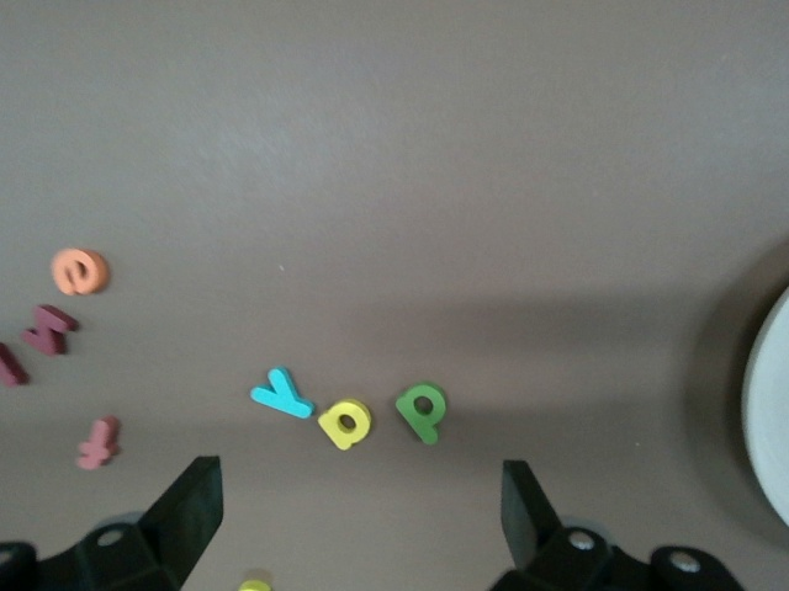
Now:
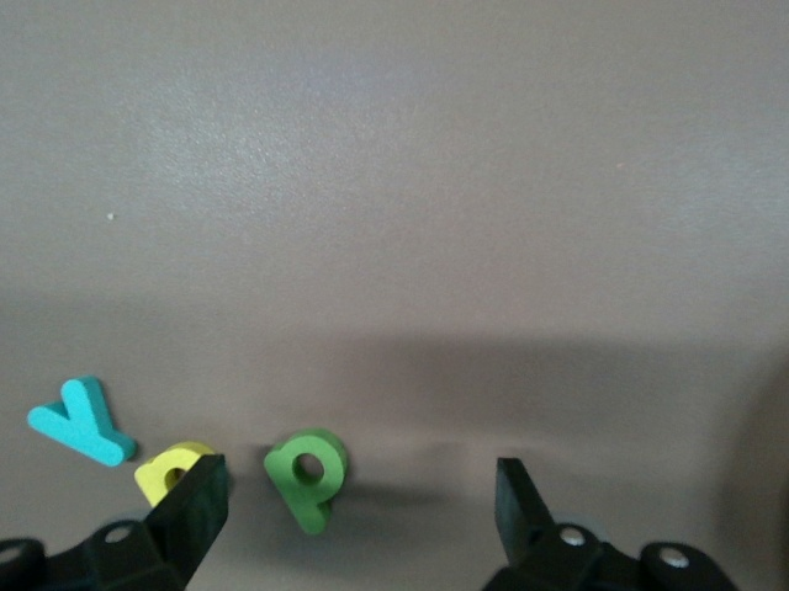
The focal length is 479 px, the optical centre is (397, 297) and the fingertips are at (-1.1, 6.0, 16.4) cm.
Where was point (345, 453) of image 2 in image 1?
[444, 393]
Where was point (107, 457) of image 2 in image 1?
[301, 413]
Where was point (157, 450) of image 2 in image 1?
[328, 406]
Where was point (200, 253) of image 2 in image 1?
[333, 263]
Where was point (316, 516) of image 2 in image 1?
[432, 433]
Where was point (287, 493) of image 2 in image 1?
[413, 421]
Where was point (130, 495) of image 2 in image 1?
[317, 435]
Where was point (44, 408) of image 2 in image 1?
[260, 388]
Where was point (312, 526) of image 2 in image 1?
[430, 439]
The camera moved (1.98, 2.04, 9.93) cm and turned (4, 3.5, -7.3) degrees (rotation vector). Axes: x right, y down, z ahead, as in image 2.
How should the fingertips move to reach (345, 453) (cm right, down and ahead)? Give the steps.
Match in image 1: (444, 393)
Lens distortion: small
With the camera's turn undone = (444, 393) rotated by (-4, -3.5, 7.3) degrees = (400, 431)
Disparity in x = 400 − 345 = 55 px
Pixels from centre = 400 − 397 = 3 px
Depth = (focal length × move right − pixels from centre × move ahead) / disparity = (479 × 1.98 − 3 × 9.93) / 55 = (948.42 − 29.79) / 55 = 918.63 / 55 = 16.7 cm
Right of the camera = (x − centre x) × depth / focal length = (345 − 397) × 16.7 / 479 = -1.8 cm
Down from the camera = (y − centre y) × depth / focal length = (453 − 297) × 16.7 / 479 = 5.4 cm
From the fingertips = (right, down, depth) − fingertips = (-1.8, 5.4, 16.7) − (-1.1, 6.0, 16.4) = (-0.7, -0.6, 0.3) cm
Would closing now pinch that exact spot? yes
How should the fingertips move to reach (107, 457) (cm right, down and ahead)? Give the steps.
Match in image 1: (301, 413)
Lens distortion: small
With the camera's turn undone = (301, 413) rotated by (-4, -3.5, 7.3) degrees = (251, 435)
Disparity in x = 251 − 107 = 144 px
Pixels from centre = 251 − 397 = -146 px
Depth = (focal length × move right − pixels from centre × move ahead) / disparity = (479 × 1.98 − (-146) × 9.93) / 144 = (948.42 − (-1449.78)) / 144 = 2398.2 / 144 = 16.7 cm
Right of the camera ≈ -10.2 cm
Down from the camera ≈ 5.7 cm
From the fingertips = (right, down, depth) − fingertips = (-10.2, 5.7, 16.7) − (-1.1, 6.0, 16.4) = (-9.1, -0.3, 0.3) cm
Would closing now pinch that exact spot? no
